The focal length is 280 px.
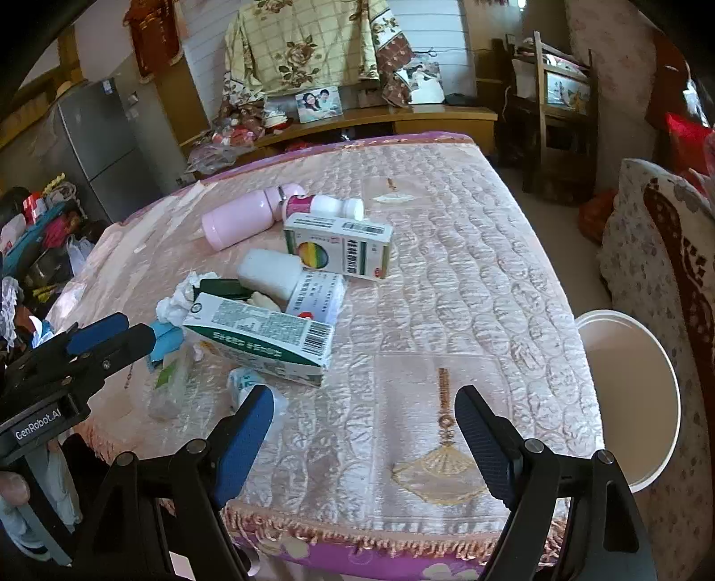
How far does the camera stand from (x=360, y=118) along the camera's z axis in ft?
3.521

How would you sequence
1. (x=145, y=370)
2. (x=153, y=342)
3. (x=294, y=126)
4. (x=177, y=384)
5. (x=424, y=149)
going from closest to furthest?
(x=153, y=342) → (x=177, y=384) → (x=145, y=370) → (x=424, y=149) → (x=294, y=126)

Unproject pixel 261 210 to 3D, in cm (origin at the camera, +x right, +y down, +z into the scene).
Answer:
(-13.5, -14.7, 34.5)

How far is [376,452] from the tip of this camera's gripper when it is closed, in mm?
73

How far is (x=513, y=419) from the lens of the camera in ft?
0.541

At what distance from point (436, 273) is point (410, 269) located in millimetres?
28

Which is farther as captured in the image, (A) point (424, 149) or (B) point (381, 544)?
(A) point (424, 149)

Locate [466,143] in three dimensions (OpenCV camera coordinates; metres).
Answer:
(0.255, -0.408, 0.520)

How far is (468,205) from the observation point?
1.116 ft

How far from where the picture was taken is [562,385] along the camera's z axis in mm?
170

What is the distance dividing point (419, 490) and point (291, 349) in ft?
0.420

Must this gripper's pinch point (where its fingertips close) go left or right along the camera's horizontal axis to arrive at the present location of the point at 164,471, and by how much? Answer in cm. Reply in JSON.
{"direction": "left", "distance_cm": 6.2}

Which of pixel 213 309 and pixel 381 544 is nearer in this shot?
pixel 381 544

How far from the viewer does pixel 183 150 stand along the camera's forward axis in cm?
135.5

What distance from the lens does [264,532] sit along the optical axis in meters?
0.142

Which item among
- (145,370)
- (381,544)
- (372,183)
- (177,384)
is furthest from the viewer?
(372,183)

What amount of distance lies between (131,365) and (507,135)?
177.4 centimetres

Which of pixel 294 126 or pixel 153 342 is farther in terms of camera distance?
pixel 294 126

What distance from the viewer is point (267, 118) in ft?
3.701

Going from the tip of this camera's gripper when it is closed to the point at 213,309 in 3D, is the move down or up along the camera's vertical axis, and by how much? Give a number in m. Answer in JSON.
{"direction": "up", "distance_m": 0.042}

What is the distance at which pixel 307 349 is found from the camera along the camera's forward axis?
18.1 cm

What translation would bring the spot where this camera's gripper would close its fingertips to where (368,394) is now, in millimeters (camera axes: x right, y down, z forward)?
(7, 22, 73)

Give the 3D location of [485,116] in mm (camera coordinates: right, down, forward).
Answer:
(612, -961, 959)

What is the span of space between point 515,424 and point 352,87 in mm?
1625

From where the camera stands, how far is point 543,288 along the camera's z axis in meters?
0.230

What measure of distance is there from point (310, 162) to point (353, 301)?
46.2 centimetres

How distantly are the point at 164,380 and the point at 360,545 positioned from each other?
8.61 inches
